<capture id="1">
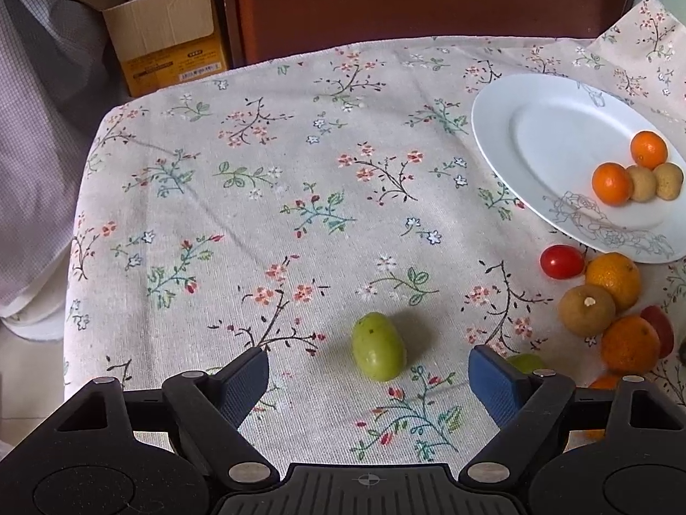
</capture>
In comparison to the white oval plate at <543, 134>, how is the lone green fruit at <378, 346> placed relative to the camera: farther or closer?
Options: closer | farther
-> closer
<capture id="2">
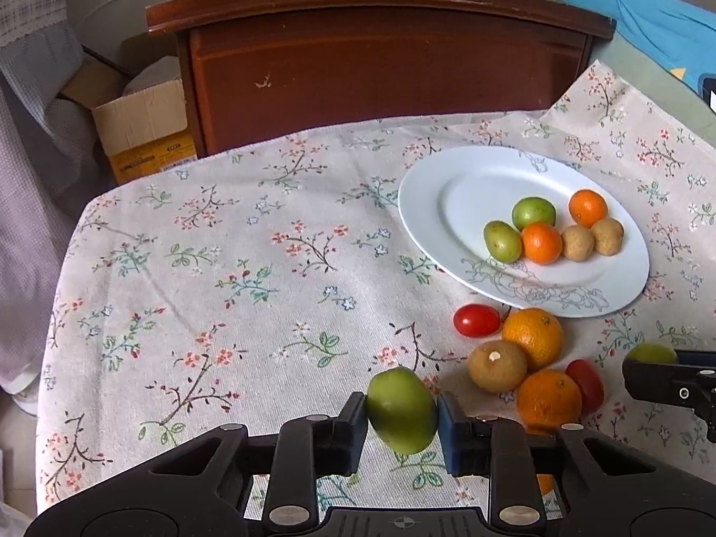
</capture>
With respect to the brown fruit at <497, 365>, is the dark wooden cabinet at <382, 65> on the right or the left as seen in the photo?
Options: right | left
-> left
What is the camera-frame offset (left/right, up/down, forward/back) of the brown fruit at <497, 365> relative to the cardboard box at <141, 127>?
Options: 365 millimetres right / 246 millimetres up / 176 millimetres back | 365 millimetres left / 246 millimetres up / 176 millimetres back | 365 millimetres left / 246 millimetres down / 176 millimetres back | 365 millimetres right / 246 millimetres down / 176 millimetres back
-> 365 millimetres right / 246 millimetres down / 176 millimetres back
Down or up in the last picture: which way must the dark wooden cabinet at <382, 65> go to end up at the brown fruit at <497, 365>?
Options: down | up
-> down
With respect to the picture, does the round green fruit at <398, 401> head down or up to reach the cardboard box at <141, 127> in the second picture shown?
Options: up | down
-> up
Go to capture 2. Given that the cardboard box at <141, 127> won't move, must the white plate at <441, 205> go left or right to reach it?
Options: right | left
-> left
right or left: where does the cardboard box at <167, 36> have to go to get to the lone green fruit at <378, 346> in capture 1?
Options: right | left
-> right
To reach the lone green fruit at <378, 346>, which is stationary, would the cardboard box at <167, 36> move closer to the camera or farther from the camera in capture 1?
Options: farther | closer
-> closer
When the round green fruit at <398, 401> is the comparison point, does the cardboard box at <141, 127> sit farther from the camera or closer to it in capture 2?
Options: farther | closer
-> farther
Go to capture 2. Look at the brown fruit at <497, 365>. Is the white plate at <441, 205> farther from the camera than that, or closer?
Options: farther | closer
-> farther
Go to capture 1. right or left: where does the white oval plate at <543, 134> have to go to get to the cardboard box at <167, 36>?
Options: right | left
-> left
